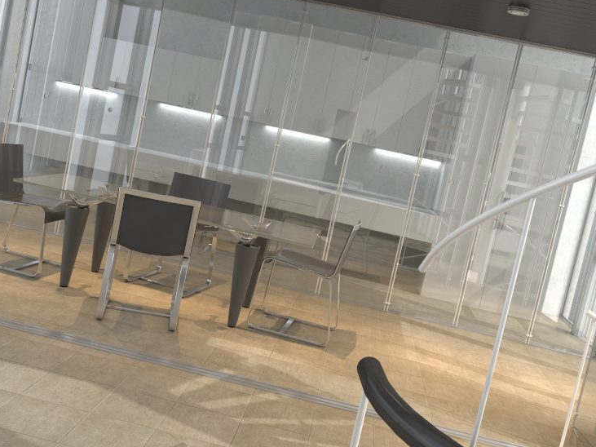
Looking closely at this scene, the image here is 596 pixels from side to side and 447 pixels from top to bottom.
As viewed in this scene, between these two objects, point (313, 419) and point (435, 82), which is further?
point (435, 82)

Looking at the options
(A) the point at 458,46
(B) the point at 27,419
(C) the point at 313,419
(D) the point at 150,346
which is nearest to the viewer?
(B) the point at 27,419

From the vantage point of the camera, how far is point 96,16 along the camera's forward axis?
688 centimetres

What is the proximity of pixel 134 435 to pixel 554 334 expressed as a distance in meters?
4.64

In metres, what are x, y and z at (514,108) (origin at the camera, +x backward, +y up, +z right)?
(-6.61, 1.05, 1.97)

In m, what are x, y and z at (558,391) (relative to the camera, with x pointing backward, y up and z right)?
(-5.50, -1.26, 1.94)

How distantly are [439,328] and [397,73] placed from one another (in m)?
2.38

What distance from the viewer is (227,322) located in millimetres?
5344

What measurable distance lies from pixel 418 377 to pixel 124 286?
2.41 m

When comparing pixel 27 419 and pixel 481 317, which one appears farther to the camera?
pixel 481 317

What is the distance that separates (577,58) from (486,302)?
7.74ft

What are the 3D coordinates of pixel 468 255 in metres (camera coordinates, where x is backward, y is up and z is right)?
(-6.81, -0.30, 1.59)

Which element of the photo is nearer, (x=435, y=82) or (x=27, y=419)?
(x=27, y=419)

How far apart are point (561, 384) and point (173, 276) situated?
11.0 ft

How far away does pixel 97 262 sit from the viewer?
6.03 meters

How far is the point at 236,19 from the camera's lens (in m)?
6.76

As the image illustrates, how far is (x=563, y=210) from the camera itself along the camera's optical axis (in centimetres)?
663

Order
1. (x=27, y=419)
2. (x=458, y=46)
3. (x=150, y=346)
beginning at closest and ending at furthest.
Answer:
(x=27, y=419) < (x=150, y=346) < (x=458, y=46)

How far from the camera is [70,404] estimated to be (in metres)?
3.52

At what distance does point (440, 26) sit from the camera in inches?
258

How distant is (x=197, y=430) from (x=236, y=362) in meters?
1.08

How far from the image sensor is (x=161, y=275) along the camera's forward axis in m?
6.44

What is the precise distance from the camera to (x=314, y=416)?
158 inches
